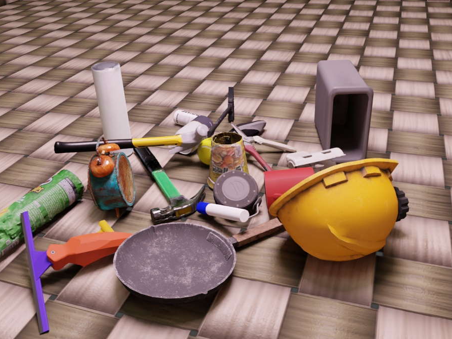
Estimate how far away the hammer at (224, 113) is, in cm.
115.1
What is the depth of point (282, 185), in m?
0.861
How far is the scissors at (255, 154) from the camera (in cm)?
110.7
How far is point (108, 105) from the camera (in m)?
1.083
